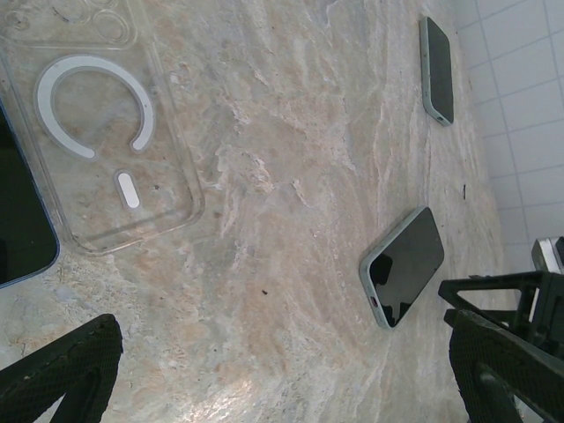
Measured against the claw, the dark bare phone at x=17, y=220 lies left.
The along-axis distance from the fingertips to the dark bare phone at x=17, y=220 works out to 2 in.
